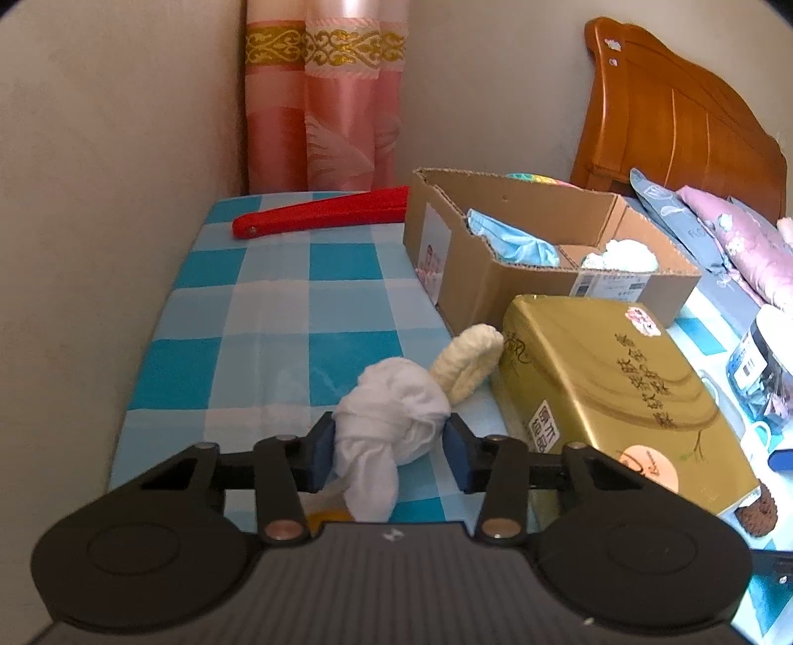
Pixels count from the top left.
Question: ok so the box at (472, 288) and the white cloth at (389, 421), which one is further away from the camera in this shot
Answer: the box

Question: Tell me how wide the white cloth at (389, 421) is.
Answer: 36 mm

